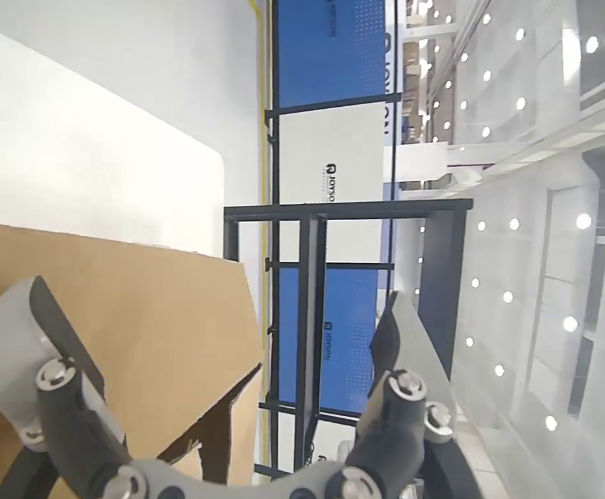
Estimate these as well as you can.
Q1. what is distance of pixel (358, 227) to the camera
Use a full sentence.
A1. The photo places pixel (358, 227) at a depth of 3.00 m.

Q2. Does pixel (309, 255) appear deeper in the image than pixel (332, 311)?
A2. no

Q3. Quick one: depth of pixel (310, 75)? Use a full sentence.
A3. From the lens, pixel (310, 75) is about 3.00 m away.

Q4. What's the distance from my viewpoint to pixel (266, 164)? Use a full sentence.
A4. Relative to the camera, pixel (266, 164) sits at a depth of 3.06 m.

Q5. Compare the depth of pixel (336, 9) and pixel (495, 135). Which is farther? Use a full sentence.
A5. Of pixel (336, 9) and pixel (495, 135), the more distant from the viewpoint is pixel (495, 135).

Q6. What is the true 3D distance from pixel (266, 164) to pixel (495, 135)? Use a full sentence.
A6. The segment joining pixel (266, 164) and pixel (495, 135) has a length of 3.49 m.

